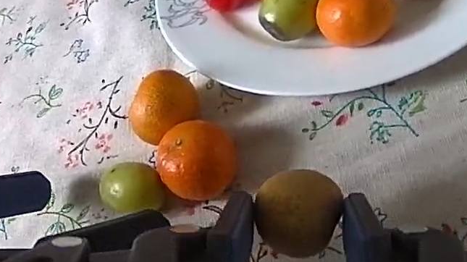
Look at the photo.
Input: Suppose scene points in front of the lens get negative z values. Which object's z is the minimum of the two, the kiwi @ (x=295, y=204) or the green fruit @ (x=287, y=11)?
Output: the green fruit
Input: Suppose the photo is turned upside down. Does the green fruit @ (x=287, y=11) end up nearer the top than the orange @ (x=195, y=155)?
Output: no
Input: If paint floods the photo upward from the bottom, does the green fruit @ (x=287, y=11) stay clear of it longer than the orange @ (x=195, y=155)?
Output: yes
